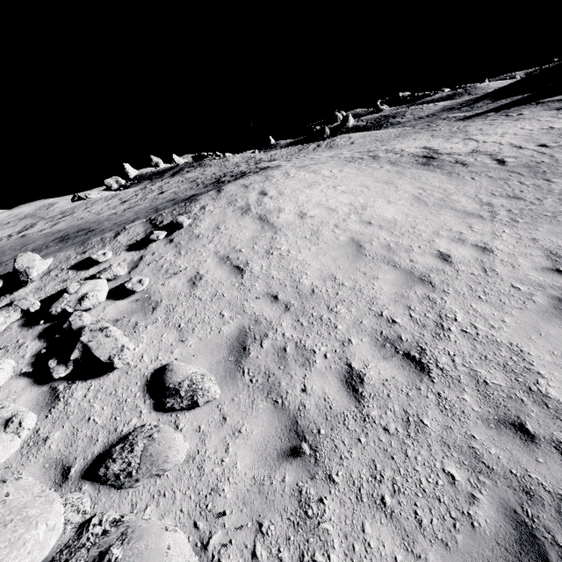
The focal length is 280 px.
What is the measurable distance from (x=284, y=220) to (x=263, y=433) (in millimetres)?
6320

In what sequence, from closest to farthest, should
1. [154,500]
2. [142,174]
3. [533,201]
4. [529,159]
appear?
[154,500]
[533,201]
[529,159]
[142,174]

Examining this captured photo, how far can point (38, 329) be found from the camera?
5820 mm

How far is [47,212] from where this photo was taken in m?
24.1

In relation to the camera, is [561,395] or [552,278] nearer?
[561,395]

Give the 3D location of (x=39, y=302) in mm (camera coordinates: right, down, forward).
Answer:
(-5593, 499, 6520)

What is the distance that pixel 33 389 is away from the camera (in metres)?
4.71

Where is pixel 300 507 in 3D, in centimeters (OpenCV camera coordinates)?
(22, 258, 319)

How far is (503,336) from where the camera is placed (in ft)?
15.3

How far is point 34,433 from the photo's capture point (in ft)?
13.5

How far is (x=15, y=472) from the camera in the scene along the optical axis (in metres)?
3.73

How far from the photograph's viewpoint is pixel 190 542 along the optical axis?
305 cm

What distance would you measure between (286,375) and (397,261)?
154 inches

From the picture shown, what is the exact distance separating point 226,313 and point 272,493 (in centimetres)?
317

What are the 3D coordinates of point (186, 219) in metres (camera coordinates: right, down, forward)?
(-2.95, -1.93, 8.78)

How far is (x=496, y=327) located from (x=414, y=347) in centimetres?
154

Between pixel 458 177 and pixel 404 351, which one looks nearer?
pixel 404 351

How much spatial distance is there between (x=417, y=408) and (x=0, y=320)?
7.89 metres

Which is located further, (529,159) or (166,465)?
(529,159)

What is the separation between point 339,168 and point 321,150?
62.8 ft

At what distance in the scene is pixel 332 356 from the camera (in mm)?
4695

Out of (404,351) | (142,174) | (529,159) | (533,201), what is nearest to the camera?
(404,351)

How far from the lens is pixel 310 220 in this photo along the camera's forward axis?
865cm
